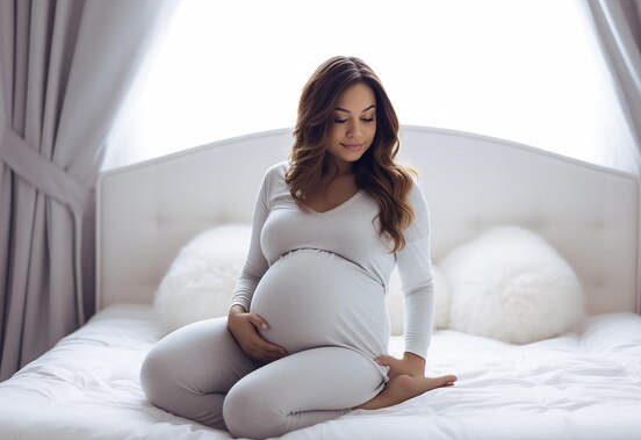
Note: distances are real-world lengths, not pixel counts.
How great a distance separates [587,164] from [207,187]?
1289 mm

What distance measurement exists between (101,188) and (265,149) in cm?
58

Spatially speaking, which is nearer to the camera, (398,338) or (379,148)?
(379,148)

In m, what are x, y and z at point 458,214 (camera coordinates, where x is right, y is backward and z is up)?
(0.47, -2.71, 0.02)

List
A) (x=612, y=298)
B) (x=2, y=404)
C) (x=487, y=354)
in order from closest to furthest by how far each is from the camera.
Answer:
(x=2, y=404) → (x=487, y=354) → (x=612, y=298)

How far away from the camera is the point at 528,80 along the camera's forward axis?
9.25 feet

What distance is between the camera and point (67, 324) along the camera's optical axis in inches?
106

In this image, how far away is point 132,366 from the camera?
2079 mm

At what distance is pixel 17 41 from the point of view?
8.66 feet

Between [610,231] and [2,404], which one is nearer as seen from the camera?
[2,404]

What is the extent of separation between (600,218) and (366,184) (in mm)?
1156

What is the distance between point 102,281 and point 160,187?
0.38m

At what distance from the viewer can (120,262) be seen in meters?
2.74

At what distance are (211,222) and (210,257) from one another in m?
0.28

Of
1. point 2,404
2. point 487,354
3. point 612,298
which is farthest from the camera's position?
point 612,298

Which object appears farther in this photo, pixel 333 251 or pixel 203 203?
pixel 203 203

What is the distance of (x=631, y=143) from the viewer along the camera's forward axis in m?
2.71

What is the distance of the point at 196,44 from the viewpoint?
284cm

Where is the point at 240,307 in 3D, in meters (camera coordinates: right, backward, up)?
(-0.18, -1.85, -0.20)

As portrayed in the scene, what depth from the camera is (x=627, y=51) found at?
101 inches

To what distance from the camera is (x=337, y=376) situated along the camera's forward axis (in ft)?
5.37

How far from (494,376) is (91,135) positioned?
156 centimetres

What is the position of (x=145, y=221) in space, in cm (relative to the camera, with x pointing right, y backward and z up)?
(-60, -274, 0)
